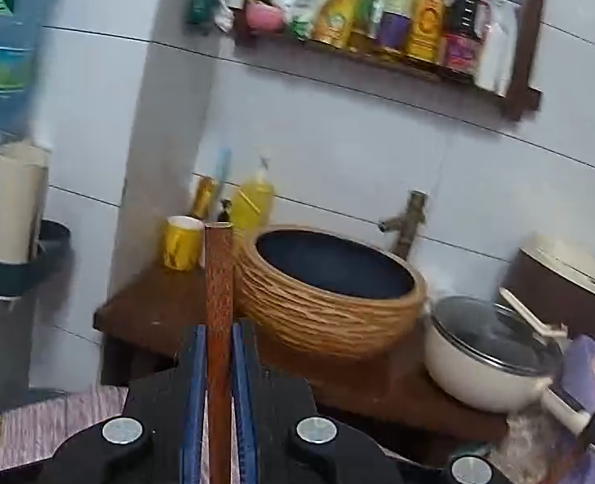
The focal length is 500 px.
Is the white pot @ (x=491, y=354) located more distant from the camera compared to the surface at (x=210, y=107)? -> no
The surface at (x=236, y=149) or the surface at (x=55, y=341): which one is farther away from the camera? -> the surface at (x=236, y=149)
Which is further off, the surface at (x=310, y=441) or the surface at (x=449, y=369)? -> the surface at (x=449, y=369)
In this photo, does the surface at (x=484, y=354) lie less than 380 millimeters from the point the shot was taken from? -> no
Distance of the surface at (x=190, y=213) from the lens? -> 1186 millimeters
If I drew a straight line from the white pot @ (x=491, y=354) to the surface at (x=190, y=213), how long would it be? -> 756 millimeters
